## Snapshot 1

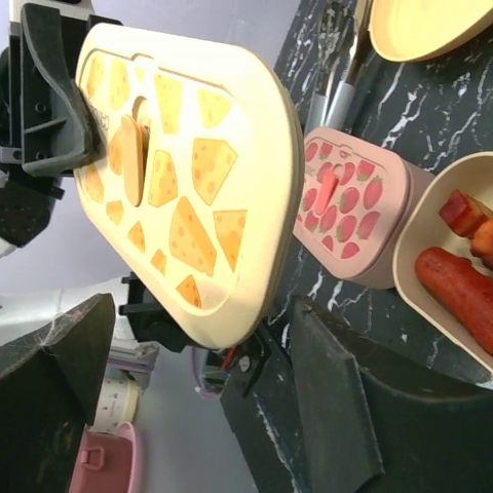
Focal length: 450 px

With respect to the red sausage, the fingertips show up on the left side of the frame.
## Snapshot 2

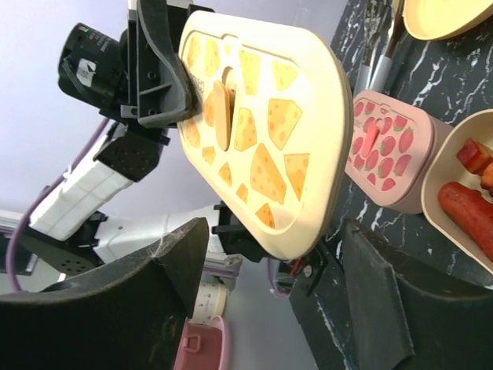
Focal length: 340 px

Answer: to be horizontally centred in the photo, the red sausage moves left.
